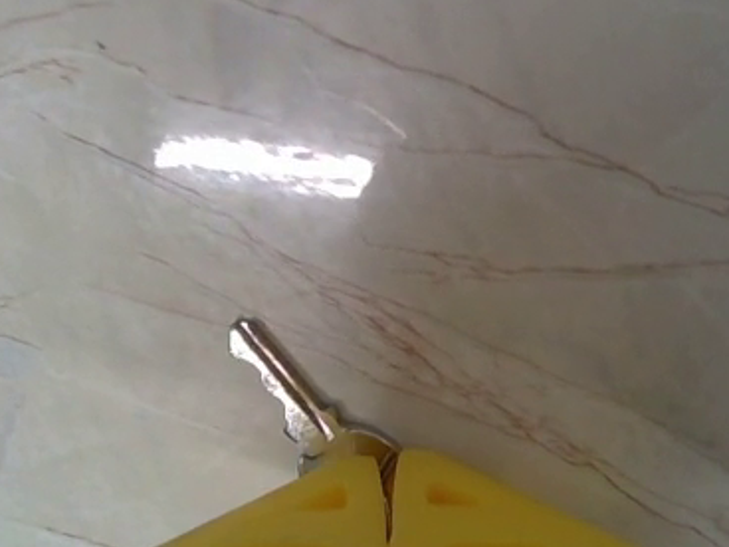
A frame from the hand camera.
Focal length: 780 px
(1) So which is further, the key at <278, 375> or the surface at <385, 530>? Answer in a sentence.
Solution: Ranking the key at <278, 375> and the surface at <385, 530> by depth, the farther comes out as the key at <278, 375>.
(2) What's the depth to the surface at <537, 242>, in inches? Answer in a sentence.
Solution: In this image, the depth of the surface at <537, 242> is roughly 3.0 in.
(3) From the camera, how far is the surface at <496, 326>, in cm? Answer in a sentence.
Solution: The camera is separated from the surface at <496, 326> by 8.2 cm.
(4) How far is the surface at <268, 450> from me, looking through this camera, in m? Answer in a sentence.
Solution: The estimated depth of the surface at <268, 450> from the camera is 0.102 m.
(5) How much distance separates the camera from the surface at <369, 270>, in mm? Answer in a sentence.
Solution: Looking through the camera, the surface at <369, 270> is about 83 mm away.
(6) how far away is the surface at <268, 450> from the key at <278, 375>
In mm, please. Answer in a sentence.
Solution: A straight line from the key at <278, 375> to the surface at <268, 450> would be 13 mm long.
